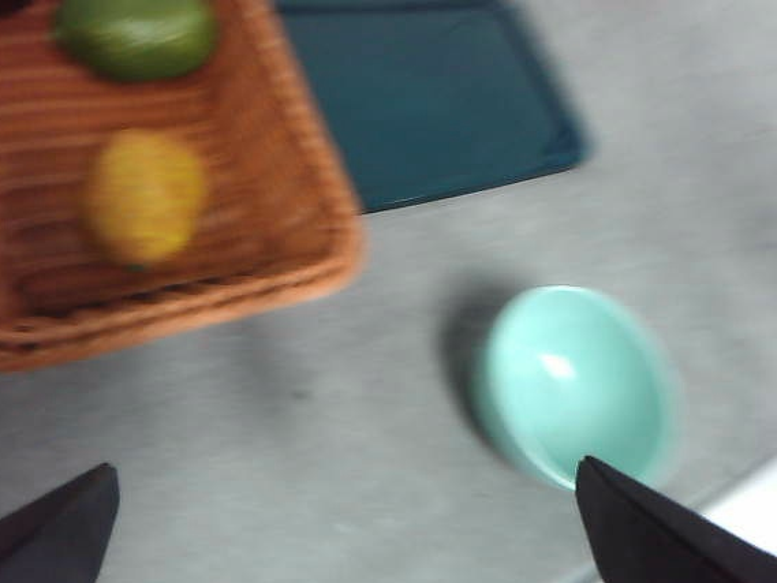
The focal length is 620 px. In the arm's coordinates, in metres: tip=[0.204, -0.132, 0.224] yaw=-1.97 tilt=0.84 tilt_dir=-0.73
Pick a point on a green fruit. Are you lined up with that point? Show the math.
Green fruit: pixel (129, 40)
Where the gripper would land if lowered straight down: (206, 556)
Error right in the image ≈ -0.071 m
Error up in the image ≈ 0.239 m
Image right, in the arm's axes = (cos(yaw), sin(yaw)) = (cos(-1.97), sin(-1.97)) = (-0.389, -0.921)
Image up, in the arm's axes = (-sin(yaw), cos(yaw)) = (0.921, -0.389)
Move = error right × image right + error up × image up = -0.071 × (-0.389, -0.921) + 0.239 × (0.921, -0.389) = (0.248, -0.028) m
Goal = tip + move = (0.204, -0.132) + (0.248, -0.028) = (0.452, -0.160) m
Length of the move = √(0.248² + (-0.028)²) = 0.250 m
Lined up (within 0.02 m)? 0.250 ≥ 0.02, so no
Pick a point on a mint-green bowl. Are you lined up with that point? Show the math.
Mint-green bowl: pixel (572, 382)
Where the gripper would land if lowered straight down: (206, 556)
Error right in the image ≈ 0.223 m
Error up in the image ≈ 0.110 m
Image right, in the arm's axes = (cos(yaw), sin(yaw)) = (cos(-1.97), sin(-1.97)) = (-0.389, -0.921)
Image up, in the arm's axes = (-sin(yaw), cos(yaw)) = (0.921, -0.389)
Move = error right × image right + error up × image up = 0.223 × (-0.389, -0.921) + 0.110 × (0.921, -0.389) = (0.015, -0.248) m
Goal = tip + move = (0.204, -0.132) + (0.015, -0.248) = (0.219, -0.380) m
Length of the move = √(0.015² + (-0.248)²) = 0.248 m
Lined up (within 0.02 m)? 0.248 ≥ 0.02, so no
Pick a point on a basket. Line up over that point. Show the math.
Basket: pixel (14, 292)
Where the gripper would land if lowered straight down: (206, 556)
Error right in the image ≈ -0.103 m
Error up in the image ≈ 0.114 m
Image right, in the arm's axes = (cos(yaw), sin(yaw)) = (cos(-1.97), sin(-1.97)) = (-0.389, -0.921)
Image up, in the arm's axes = (-sin(yaw), cos(yaw)) = (0.921, -0.389)
Move = error right × image right + error up × image up = -0.103 × (-0.389, -0.921) + 0.114 × (0.921, -0.389) = (0.145, 0.051) m
Goal = tip + move = (0.204, -0.132) + (0.145, 0.051) = (0.349, -0.081) m
Length of the move = √(0.145² + 0.051²) = 0.154 m
Lined up to begin with (within 0.02 m)? 0.154 ≥ 0.02, so no
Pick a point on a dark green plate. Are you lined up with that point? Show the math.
Dark green plate: pixel (441, 103)
Where the gripper would land if lowered straight down: (206, 556)
Error right in the image ≈ 0.137 m
Error up in the image ≈ 0.312 m
Image right, in the arm's axes = (cos(yaw), sin(yaw)) = (cos(-1.97), sin(-1.97)) = (-0.389, -0.921)
Image up, in the arm's axes = (-sin(yaw), cos(yaw)) = (0.921, -0.389)
Move = error right × image right + error up × image up = 0.137 × (-0.389, -0.921) + 0.312 × (0.921, -0.389) = (0.234, -0.248) m
Goal = tip + move = (0.204, -0.132) + (0.234, -0.248) = (0.438, -0.380) m
Length of the move = √(0.234² + (-0.248)²) = 0.341 m
Lined up (within 0.02 m)? 0.341 ≥ 0.02, so no
